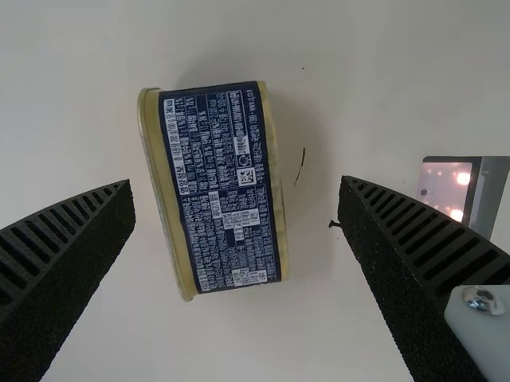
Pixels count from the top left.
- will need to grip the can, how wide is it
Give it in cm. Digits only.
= 5.0
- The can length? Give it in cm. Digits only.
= 8.8
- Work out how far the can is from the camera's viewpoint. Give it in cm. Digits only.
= 12.7
